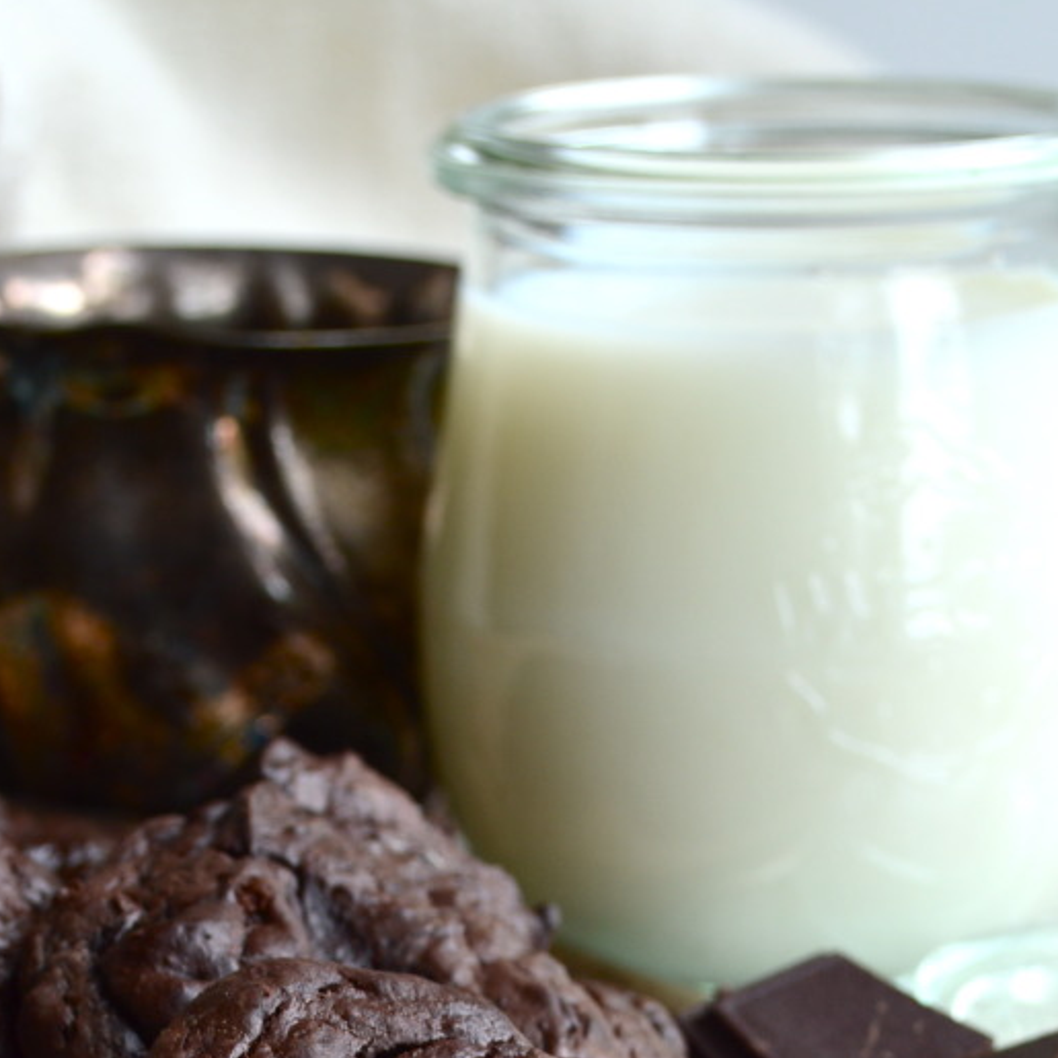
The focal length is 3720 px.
**The glass jar of milk located at (791, 514): more than 90 centimeters from the lens or not?**
no

**Is the surface at (185, 927) nearer the camera than the surface at (159, 155), or is it the reverse?**
surface at (185, 927)

**I'd like the distance from the camera to the surface at (728, 263). Measure in centimeters. Number only.**
36.7

**Does the surface at (284, 97) sit beyond the 60 centimeters mark from the camera?**
no

**Give the 3D distance separating the surface at (159, 155) and the surface at (728, 263). Measure in centimeters. Number only.**
14.4

**In three-dimensional space, how far apart are the surface at (284, 97) and the glass jar of milk located at (791, 514) in centimeters? Number only.**
16.0

